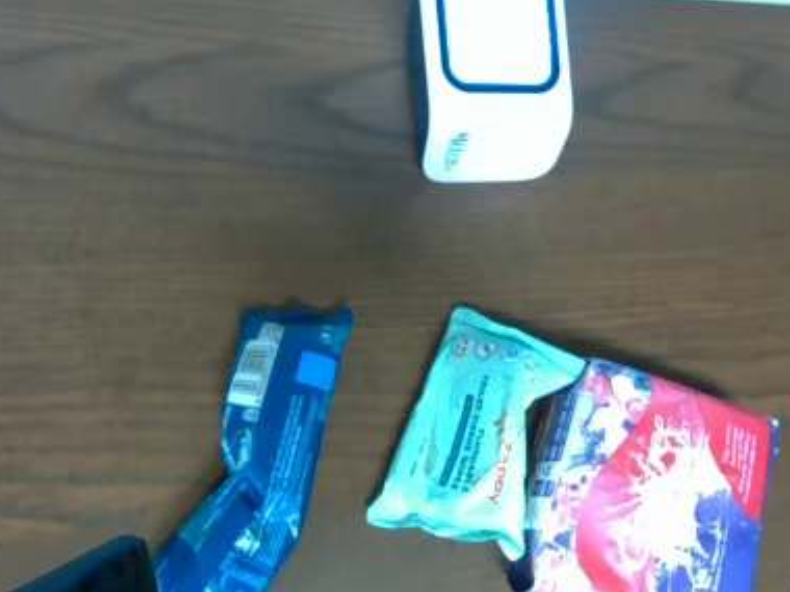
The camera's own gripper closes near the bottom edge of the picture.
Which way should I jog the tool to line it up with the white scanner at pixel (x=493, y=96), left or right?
right
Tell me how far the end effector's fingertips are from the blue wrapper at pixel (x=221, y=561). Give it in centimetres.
24.3 cm
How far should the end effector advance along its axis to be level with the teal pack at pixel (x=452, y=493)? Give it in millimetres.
196 mm
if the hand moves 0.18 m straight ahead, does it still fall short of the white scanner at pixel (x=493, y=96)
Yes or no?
yes
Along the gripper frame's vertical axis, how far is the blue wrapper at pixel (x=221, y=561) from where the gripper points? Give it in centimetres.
15.0 cm down
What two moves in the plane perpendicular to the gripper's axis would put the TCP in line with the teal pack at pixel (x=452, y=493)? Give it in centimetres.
1.0 cm left, 14.4 cm down
